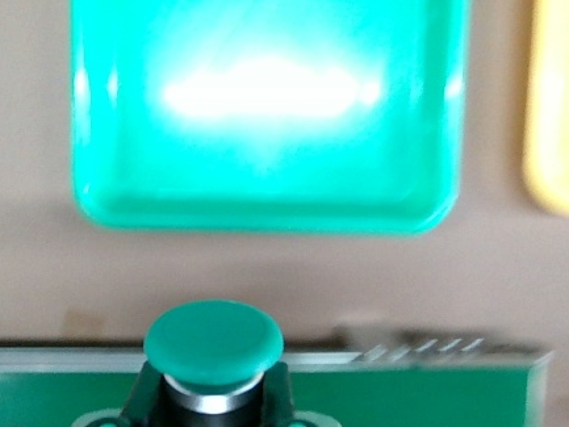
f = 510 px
[request] Which is the closer of the two, the green tray seen at (262, 62) or the green-capped button seen at (214, 344)? Reply in plain English.
[reply] The green tray seen at (262, 62) and the green-capped button seen at (214, 344) differ in depth, and the closer of them is the green-capped button.
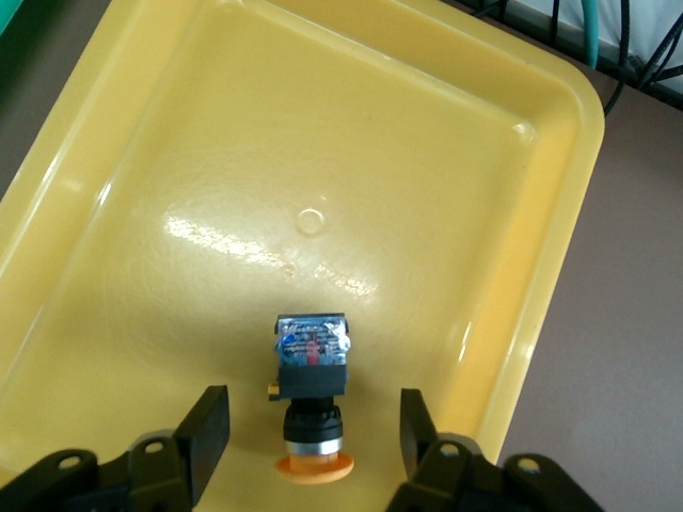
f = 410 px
[request] Which is the closer of the two, the spot at (448, 133) or the orange-capped button seen at (310, 397)? Reply in plain English.
[reply] The spot at (448, 133) and the orange-capped button seen at (310, 397) differ in depth, and the closer of them is the orange-capped button seen at (310, 397).
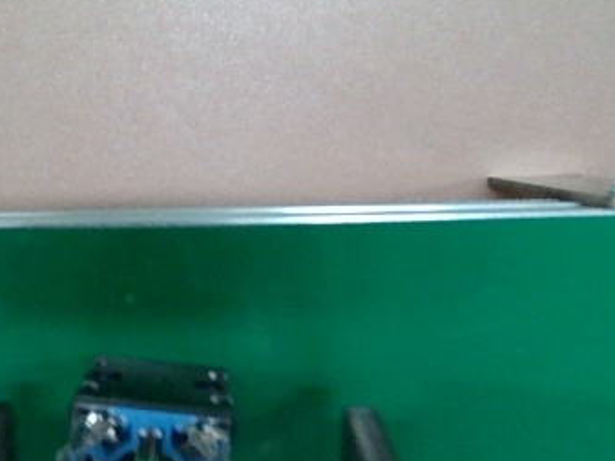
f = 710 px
[request] Which is the closer of the two, the spot at (316, 102) or the button seen at (146, 460)? Reply in plain English.
[reply] The spot at (316, 102) and the button seen at (146, 460) differ in depth, and the closer of them is the button seen at (146, 460).
